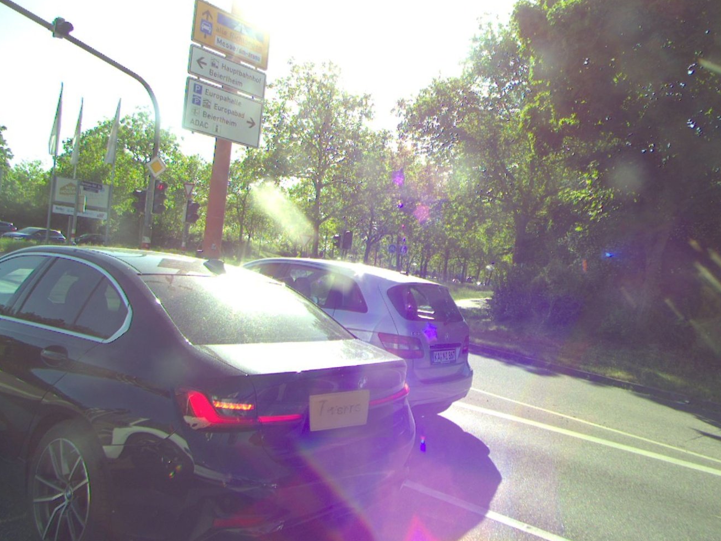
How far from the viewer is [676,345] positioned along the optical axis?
12650 mm

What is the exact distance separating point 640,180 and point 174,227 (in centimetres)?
7075

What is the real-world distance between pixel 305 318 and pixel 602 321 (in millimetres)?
13420

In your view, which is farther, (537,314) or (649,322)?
(537,314)

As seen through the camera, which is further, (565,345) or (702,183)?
(565,345)

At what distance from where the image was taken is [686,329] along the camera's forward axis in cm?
1228

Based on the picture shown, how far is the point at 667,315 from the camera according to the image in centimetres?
1357

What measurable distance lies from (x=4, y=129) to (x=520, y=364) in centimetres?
6713

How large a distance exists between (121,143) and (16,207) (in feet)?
101

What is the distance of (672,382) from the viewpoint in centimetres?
1039

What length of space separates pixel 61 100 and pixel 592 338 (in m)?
34.2

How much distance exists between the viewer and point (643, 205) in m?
13.3

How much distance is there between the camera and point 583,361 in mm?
11944

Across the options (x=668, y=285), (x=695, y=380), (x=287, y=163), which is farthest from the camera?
(x=287, y=163)

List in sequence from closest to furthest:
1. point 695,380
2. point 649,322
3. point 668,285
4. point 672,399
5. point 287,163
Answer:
point 672,399
point 695,380
point 649,322
point 668,285
point 287,163

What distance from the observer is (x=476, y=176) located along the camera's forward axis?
29267 mm

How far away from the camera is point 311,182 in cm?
4084

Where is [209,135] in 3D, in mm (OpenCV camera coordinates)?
(-3551, -3071, 13277)

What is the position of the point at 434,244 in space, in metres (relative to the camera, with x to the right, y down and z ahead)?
(4.19, -1.41, 30.30)

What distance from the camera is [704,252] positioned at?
16.4 meters

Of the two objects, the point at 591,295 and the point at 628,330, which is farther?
the point at 591,295

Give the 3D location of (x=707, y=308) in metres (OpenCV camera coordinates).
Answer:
(8.45, 0.88, 12.59)

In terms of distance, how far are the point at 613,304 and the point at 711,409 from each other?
6.02 meters
